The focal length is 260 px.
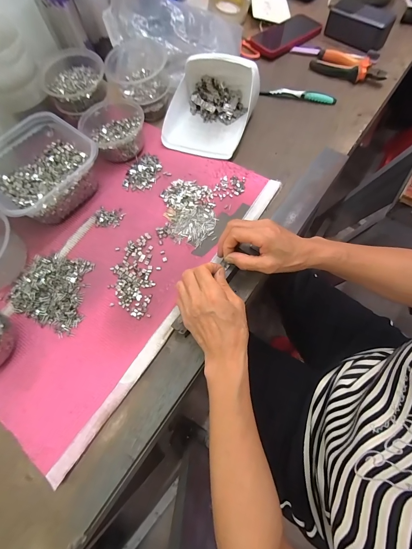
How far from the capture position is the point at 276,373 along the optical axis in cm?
54.5

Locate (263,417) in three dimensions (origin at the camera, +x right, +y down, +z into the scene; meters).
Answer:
(0.111, 0.276, 0.503)

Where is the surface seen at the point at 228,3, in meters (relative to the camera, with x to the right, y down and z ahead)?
(0.057, -0.673, 0.649)

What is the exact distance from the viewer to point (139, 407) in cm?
34.4

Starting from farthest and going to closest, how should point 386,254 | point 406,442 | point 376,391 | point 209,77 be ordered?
point 209,77, point 386,254, point 376,391, point 406,442

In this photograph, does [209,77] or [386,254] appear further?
[209,77]

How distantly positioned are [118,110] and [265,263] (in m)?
0.416

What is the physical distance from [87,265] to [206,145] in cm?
30.8

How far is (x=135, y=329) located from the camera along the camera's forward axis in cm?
37.1

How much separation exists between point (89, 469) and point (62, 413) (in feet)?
0.246

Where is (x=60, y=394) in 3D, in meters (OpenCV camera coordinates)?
(-0.194, 0.159, 0.348)

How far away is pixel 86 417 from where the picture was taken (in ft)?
1.094

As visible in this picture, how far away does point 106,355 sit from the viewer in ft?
1.192

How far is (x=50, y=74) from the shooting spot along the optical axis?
19.37 inches

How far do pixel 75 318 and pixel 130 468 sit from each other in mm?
208

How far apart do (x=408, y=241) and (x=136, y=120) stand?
59.8cm

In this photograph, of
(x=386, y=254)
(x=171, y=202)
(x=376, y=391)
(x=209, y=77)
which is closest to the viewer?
(x=376, y=391)

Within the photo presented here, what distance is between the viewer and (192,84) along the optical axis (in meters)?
0.533

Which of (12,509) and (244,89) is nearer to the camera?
(12,509)

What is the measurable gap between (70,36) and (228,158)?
1.295 feet

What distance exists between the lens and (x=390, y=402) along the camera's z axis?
267 millimetres

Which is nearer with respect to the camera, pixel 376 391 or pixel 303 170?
pixel 376 391

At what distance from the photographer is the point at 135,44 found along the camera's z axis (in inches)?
20.22
